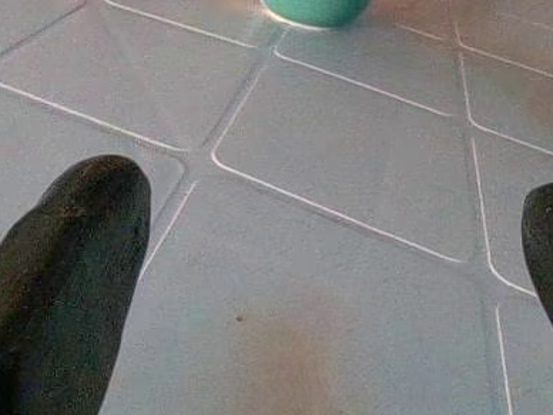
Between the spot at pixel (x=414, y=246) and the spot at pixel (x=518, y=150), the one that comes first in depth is the spot at pixel (x=414, y=246).
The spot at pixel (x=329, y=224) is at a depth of 0.202m.
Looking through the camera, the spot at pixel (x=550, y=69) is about 0.363m away.
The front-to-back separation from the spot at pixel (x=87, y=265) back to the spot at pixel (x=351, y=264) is 0.114m.
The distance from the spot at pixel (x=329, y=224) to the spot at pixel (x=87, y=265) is 0.135m.
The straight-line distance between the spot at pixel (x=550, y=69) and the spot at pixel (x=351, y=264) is 0.256m.
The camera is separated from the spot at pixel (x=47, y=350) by 0.066m.
